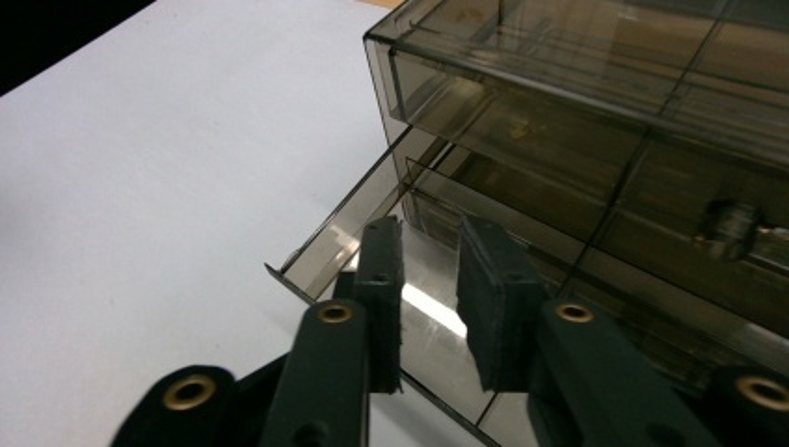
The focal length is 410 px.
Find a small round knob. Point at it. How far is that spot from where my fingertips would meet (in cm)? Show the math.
Where the fingertips would meet: pixel (425, 246), depth ≈ 11.2 cm
Small round knob: pixel (730, 224), depth ≈ 8.3 cm
Ahead = object depth − fingertip depth = 8.3 − 11.2 = -2.9 cm
Right of the fingertips ≈ 6.1 cm
Down from the fingertips ≈ -0.6 cm
Distance = √(ahead² + right² + down²) = √((-2.9)² + 6.1² + (-0.6)²) = 6.8 cm
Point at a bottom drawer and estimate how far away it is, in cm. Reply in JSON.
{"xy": [347, 231], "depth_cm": 14.9}
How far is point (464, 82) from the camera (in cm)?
11.2
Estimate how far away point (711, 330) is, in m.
0.118
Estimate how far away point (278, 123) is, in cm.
27.3
